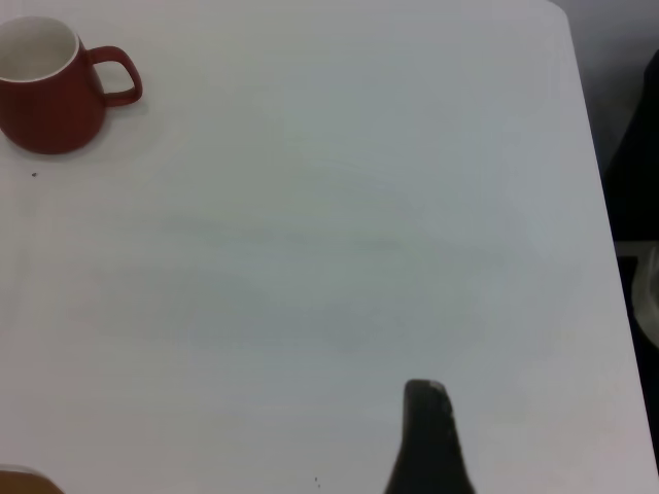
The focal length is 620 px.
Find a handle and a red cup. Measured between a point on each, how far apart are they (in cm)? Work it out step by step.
Handle: pixel (104, 54), depth ≈ 53.5 cm
Red cup: pixel (54, 102), depth ≈ 50.3 cm
Difference in the image plane ≈ 5.7 cm
Depth difference = 53.5 − 50.3 = 3.2 cm
Straight-line distance = √(difference in the image plane² + depth difference²) = √(5.7² + 3.2²) = 6.5 cm
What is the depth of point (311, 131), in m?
0.593
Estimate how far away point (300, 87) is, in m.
0.619
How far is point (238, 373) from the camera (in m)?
0.471
